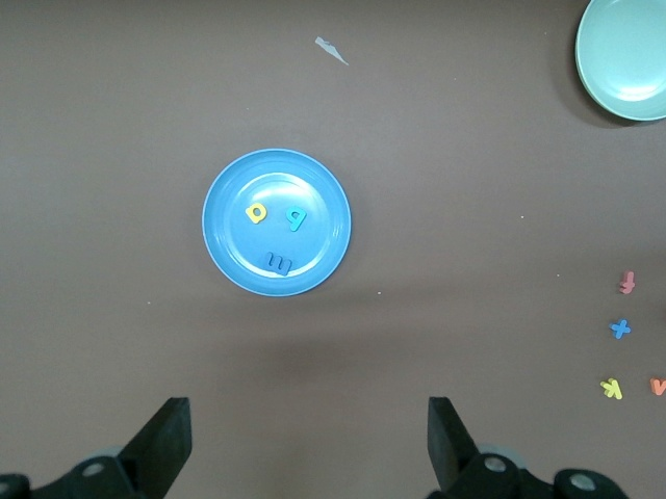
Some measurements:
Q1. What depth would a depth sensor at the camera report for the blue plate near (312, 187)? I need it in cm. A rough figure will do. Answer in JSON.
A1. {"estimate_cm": 55}

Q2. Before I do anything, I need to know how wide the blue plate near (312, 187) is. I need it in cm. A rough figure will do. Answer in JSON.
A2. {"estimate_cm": 20}

